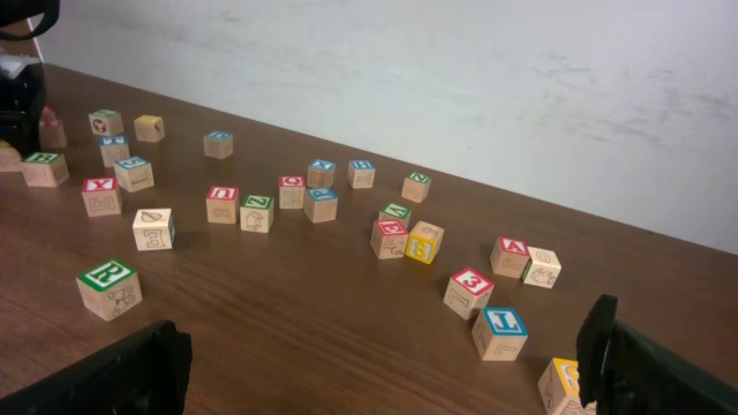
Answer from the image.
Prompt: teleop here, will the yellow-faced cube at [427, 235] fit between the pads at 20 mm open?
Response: no

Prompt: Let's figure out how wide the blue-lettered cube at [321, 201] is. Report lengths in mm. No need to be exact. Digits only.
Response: 39

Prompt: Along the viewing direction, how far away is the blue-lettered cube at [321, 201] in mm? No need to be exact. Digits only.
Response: 434

